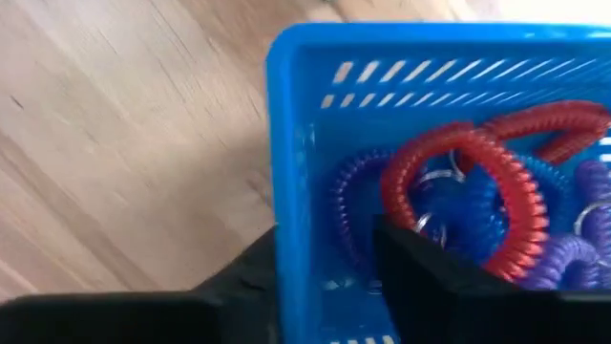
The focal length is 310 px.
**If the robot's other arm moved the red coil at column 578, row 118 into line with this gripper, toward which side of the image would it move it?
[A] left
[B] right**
A

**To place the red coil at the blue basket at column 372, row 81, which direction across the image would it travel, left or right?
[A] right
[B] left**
B

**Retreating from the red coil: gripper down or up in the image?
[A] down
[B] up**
A

